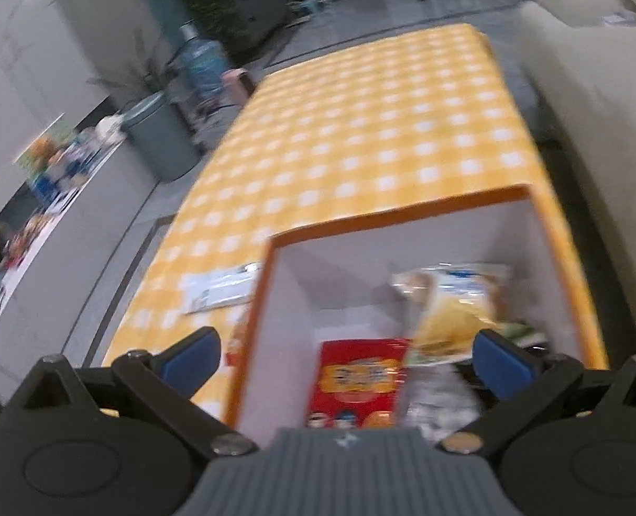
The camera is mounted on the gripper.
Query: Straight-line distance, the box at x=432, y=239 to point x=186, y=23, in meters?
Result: 2.839 meters
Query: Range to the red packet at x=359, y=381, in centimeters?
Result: 30.9 centimeters
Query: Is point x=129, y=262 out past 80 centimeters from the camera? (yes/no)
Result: Yes
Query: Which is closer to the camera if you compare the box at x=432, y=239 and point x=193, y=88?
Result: The box at x=432, y=239
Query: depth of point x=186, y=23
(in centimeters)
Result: 235.0 centimeters
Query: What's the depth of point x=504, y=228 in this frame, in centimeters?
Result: 28.9 centimeters
